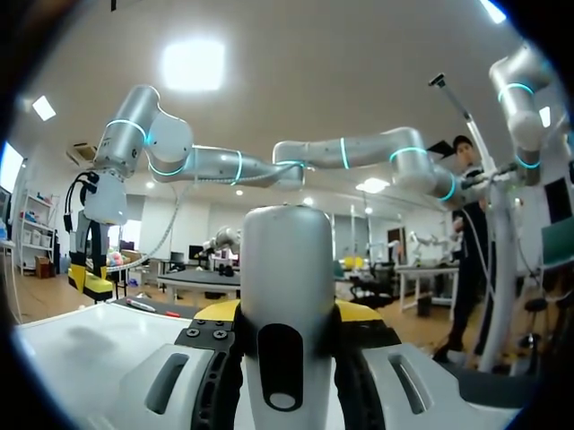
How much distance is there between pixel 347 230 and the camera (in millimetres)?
5616

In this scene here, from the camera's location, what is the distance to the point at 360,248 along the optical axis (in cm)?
497.2

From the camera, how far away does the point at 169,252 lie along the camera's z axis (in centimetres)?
405.7

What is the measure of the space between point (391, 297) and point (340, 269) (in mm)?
798

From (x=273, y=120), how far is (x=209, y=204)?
11.159ft

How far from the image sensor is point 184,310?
461mm

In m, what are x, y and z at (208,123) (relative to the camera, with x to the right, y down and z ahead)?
(-1.139, -1.352, 2.180)

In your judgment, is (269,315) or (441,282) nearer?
(269,315)

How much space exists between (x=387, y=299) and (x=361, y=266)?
2.637m

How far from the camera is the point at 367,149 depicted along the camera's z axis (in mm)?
508

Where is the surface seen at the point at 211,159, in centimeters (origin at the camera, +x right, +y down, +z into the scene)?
(-20.3, -15.6, 43.3)

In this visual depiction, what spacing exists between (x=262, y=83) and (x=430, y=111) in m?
2.123

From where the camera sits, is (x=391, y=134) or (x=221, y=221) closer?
(x=391, y=134)

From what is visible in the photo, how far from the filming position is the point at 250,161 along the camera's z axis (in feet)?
1.656

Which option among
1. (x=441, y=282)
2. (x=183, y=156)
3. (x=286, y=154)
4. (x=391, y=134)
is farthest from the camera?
(x=441, y=282)

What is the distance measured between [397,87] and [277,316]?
2387mm

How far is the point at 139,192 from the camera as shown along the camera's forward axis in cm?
403.5

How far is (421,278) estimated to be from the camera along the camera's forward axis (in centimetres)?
311.0

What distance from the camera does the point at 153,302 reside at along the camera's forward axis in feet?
1.518

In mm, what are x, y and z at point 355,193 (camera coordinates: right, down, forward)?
(1619, -720, 4586)

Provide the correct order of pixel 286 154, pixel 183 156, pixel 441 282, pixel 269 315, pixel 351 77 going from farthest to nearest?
1. pixel 441 282
2. pixel 351 77
3. pixel 286 154
4. pixel 183 156
5. pixel 269 315

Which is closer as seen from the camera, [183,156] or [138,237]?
[183,156]

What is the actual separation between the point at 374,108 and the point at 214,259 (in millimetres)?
4288
